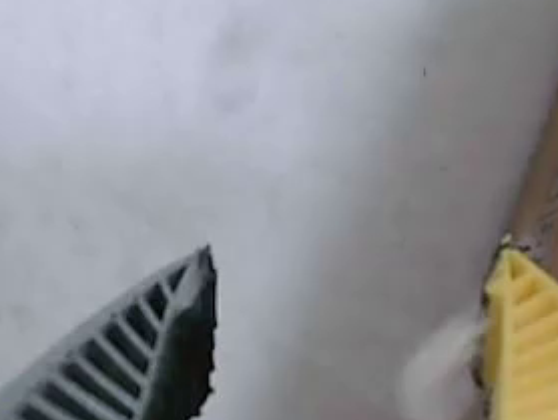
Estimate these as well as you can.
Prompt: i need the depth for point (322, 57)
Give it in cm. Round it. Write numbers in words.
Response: twenty centimetres

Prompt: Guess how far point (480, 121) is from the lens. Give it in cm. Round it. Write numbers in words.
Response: twenty centimetres

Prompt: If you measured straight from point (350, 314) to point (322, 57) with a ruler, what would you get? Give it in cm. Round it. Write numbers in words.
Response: six centimetres

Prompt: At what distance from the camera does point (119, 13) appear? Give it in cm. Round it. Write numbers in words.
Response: nineteen centimetres

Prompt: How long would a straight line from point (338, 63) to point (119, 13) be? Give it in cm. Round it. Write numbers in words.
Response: five centimetres

